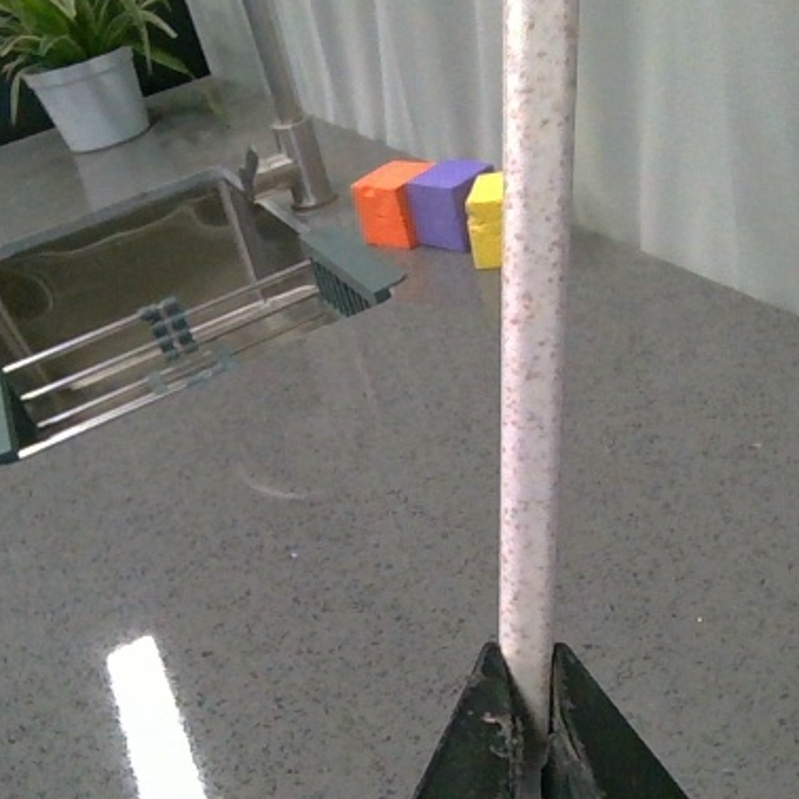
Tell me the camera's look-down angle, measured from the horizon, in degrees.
32 deg.
